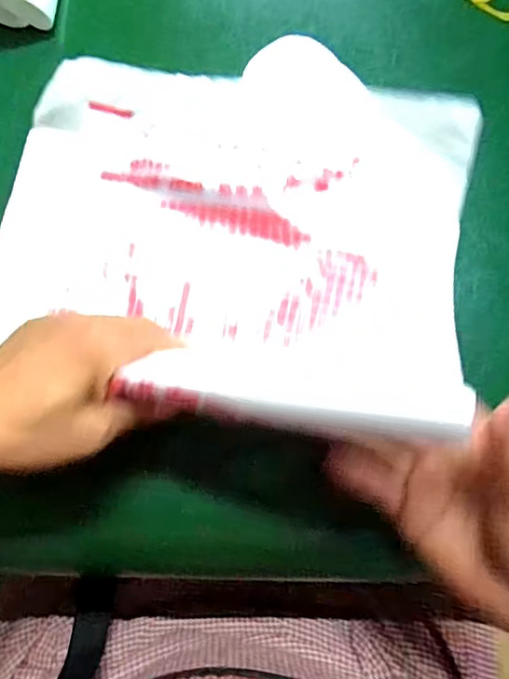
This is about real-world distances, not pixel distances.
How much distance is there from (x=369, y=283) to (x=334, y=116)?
4.46 inches

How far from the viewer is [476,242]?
0.39 metres

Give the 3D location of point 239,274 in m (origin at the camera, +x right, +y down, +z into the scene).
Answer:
(-0.010, -0.041, 0.353)

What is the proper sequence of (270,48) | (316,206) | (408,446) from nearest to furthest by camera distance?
(408,446) → (316,206) → (270,48)

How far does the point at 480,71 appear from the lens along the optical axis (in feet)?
1.37

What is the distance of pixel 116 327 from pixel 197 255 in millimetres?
111

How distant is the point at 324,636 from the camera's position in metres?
0.43

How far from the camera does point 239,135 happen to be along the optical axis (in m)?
0.37

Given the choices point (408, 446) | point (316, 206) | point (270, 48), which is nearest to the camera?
point (408, 446)

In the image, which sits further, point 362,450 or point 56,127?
point 56,127

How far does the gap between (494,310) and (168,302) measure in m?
0.21

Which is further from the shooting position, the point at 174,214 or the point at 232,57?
the point at 232,57

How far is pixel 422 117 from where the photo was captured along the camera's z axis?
0.37 metres

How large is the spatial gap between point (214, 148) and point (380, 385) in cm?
18.6

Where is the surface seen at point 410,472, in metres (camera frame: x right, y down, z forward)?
(0.085, 0.072, 0.318)

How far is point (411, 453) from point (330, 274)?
11.5cm

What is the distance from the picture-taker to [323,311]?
13.94 inches

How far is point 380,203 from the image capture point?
1.211 ft

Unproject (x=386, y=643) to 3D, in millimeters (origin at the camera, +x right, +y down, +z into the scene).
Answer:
(96, 224, 432)

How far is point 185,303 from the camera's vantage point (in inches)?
13.92

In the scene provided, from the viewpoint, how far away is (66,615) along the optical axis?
44.2cm

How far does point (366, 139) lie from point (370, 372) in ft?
0.50
